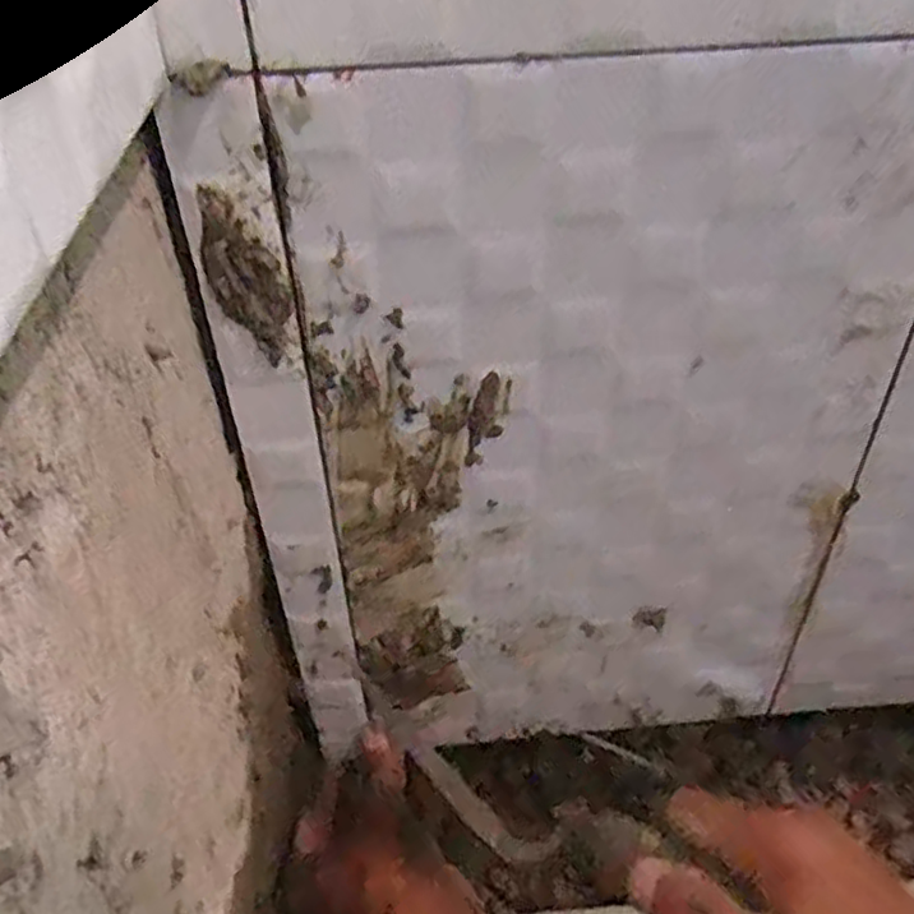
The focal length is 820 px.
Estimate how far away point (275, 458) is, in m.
0.373
